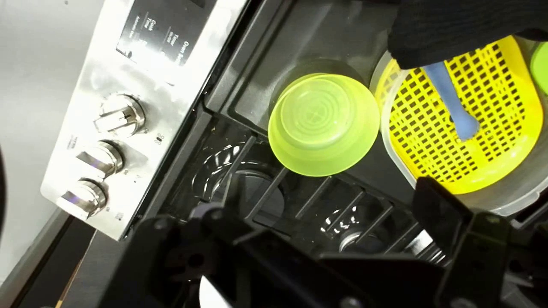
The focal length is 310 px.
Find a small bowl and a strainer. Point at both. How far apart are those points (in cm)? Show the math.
Small bowl: at (323, 124), depth: about 37.0 cm
Strainer: at (492, 115), depth: about 36.6 cm
Offset across the image: about 19.7 cm
Depth offset = 37.0 - 36.6 = 0.4 cm
Distance = sqrt(offset across the image^2 + depth offset^2) = sqrt(19.7^2 + 0.4^2) = 19.7 cm
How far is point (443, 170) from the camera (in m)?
0.406
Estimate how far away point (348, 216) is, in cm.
47.7
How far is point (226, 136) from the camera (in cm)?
40.2
